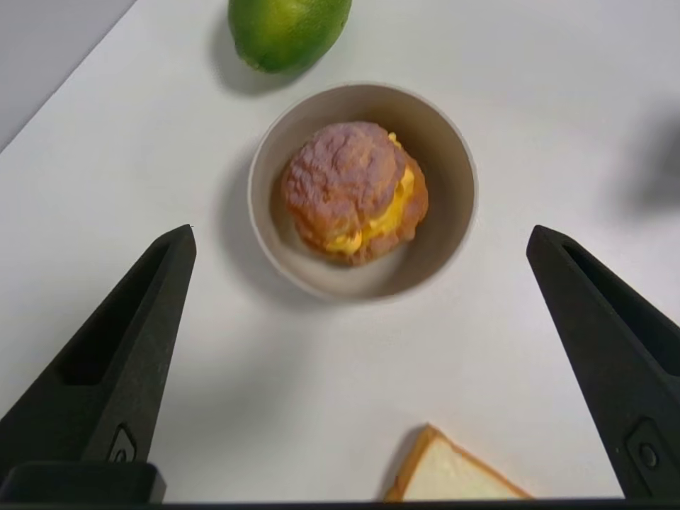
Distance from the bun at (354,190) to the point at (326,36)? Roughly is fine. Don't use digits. Twelve centimetres.
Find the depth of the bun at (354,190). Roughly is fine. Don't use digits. Twenty-six centimetres.
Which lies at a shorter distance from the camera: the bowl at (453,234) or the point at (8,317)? The bowl at (453,234).
